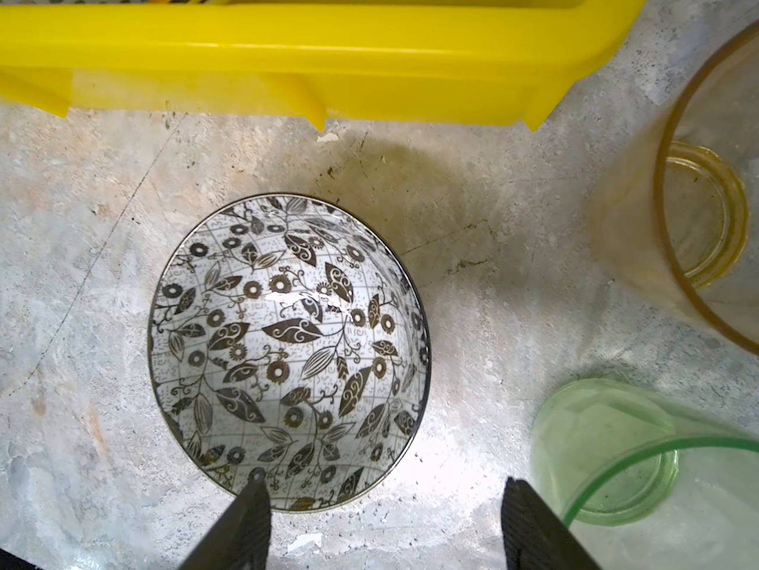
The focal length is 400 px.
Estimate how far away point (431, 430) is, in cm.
20.2
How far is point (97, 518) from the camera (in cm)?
24.1
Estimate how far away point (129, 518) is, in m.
0.237
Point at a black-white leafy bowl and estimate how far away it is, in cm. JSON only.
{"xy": [288, 351], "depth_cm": 20.4}
